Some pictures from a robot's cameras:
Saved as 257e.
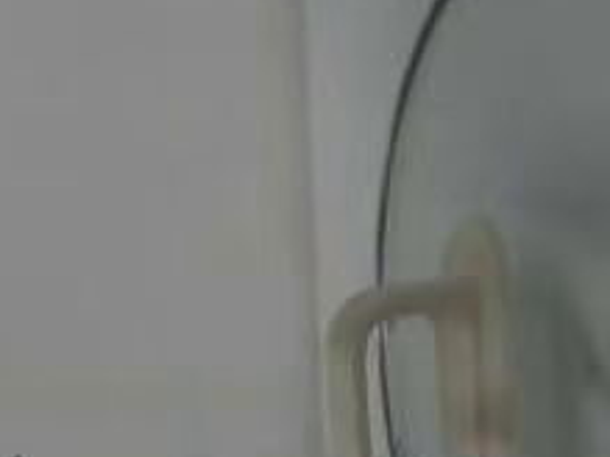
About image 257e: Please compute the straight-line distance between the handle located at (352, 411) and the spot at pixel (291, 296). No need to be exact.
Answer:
around 10 inches
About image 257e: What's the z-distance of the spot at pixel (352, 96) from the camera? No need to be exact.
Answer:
around 16 inches
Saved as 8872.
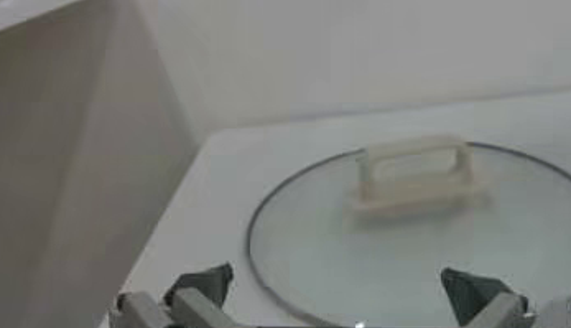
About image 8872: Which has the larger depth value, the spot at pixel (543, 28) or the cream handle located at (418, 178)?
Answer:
the spot at pixel (543, 28)
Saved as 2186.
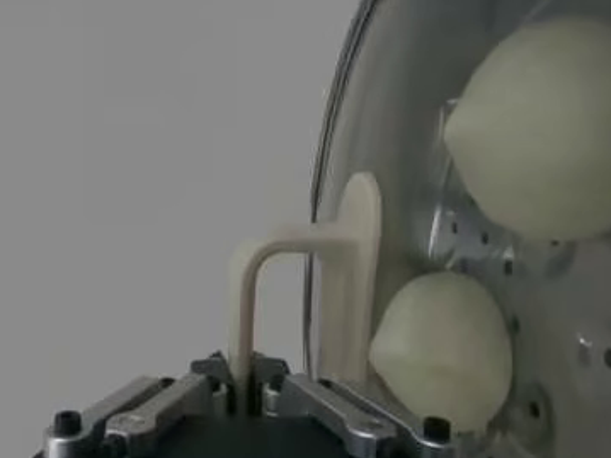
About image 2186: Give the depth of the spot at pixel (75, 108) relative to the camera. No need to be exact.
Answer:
around 16 inches
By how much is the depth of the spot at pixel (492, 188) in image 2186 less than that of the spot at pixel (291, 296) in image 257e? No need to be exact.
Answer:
12 inches
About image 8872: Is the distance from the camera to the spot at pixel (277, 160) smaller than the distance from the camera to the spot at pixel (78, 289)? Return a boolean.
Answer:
true
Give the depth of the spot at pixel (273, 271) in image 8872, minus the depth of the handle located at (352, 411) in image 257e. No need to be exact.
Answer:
6 inches
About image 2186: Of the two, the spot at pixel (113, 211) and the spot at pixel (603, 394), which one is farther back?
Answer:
the spot at pixel (113, 211)
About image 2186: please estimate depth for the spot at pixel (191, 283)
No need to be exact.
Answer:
around 19 inches
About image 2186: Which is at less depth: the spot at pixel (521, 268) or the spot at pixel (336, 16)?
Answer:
the spot at pixel (521, 268)
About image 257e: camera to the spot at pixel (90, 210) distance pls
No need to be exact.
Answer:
around 18 inches
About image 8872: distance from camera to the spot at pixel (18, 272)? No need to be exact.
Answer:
around 32 inches
